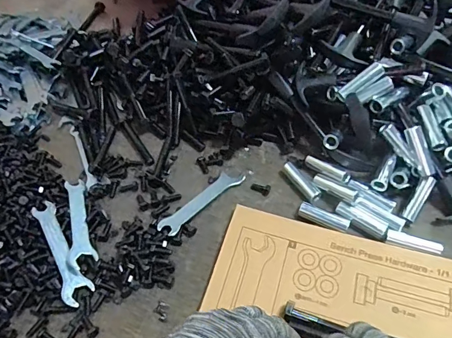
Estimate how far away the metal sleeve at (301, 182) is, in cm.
42.2
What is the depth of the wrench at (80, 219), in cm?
39.8
